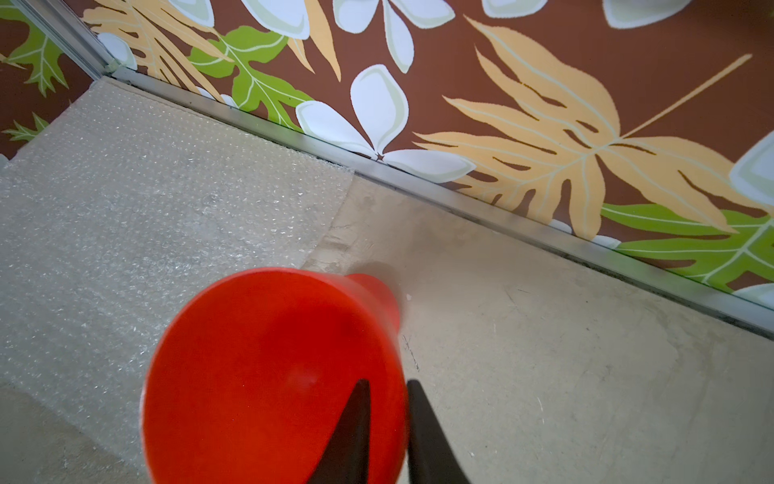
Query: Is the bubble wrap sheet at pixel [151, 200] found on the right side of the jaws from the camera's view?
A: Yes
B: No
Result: B
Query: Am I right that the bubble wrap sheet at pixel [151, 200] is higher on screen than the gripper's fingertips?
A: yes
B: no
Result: A
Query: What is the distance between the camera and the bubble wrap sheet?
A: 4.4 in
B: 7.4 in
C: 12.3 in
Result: C
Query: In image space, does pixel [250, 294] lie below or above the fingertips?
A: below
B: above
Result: B
